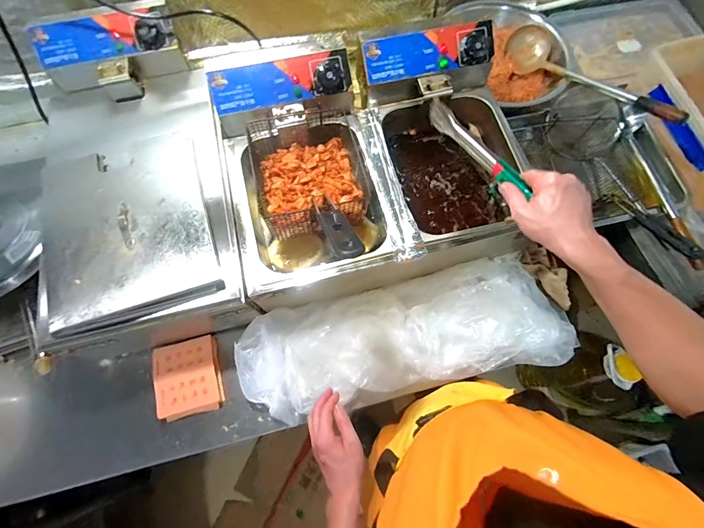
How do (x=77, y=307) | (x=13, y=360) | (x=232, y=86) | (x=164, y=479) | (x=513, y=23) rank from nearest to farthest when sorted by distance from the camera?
(x=77, y=307) < (x=232, y=86) < (x=13, y=360) < (x=513, y=23) < (x=164, y=479)

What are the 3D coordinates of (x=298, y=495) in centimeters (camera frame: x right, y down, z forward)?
(-19.2, 83.7, 123.6)

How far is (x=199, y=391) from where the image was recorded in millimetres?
676

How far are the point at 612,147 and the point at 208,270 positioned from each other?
3.194 ft

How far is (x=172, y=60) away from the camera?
0.692 meters

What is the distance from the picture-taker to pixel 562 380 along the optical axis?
3.523 feet

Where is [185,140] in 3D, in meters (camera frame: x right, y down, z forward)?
(-0.327, -0.242, 0.672)

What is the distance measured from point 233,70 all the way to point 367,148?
27.8cm

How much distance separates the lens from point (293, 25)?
0.858m

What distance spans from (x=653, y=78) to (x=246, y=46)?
98.4cm

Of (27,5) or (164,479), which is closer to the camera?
(27,5)

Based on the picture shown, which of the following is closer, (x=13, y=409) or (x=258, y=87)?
(x=258, y=87)

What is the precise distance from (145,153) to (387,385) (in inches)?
25.17

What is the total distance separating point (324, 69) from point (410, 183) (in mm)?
280

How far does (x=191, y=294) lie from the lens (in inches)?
22.37

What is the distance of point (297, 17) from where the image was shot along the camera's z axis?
0.843 meters

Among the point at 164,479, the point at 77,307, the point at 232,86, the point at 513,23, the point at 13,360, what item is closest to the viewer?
the point at 77,307

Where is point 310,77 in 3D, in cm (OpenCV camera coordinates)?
(-7.8, -35.0, 64.2)

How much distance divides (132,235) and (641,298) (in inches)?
28.21

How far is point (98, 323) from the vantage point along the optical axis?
53.5cm

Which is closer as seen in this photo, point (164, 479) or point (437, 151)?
point (437, 151)

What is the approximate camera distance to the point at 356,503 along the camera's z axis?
480 mm

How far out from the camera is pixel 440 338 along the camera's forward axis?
27.91 inches
